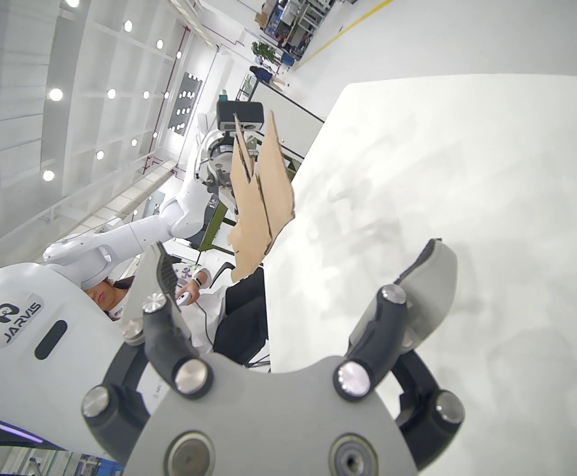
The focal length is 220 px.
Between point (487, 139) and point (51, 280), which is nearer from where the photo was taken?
point (487, 139)

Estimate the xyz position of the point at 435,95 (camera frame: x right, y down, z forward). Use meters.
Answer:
(0.222, -0.193, 0.307)

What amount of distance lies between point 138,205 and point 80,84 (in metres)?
2.923

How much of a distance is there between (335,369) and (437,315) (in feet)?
0.144

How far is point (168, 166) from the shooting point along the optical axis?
6.484 metres

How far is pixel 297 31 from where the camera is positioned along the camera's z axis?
4.166 meters

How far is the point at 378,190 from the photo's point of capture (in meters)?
0.351

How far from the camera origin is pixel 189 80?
585.6cm

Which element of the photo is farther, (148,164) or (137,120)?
(148,164)

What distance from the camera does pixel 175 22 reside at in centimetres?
534.2

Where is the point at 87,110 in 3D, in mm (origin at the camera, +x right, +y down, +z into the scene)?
(-4087, -2362, 4131)

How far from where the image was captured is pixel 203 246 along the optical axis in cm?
124.2

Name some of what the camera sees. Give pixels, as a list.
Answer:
- carton (258, 198)

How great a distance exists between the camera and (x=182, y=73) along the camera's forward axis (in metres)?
5.839

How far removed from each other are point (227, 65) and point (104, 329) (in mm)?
6946

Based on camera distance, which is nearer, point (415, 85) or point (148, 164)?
point (415, 85)

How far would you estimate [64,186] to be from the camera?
4343mm

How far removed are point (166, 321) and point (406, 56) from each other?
211.0 cm
